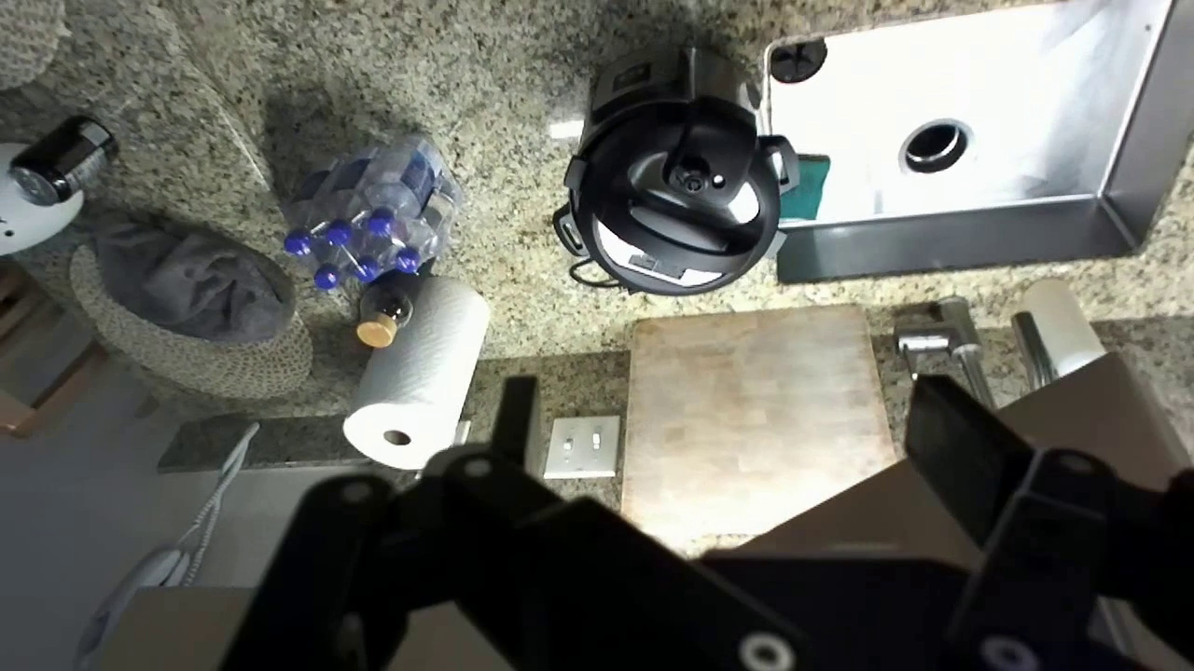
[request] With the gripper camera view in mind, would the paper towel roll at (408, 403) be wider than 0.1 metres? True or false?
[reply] True.
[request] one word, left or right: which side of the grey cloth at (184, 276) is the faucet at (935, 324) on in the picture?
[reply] Right.
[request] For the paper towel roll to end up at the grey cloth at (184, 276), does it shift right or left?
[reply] Left.
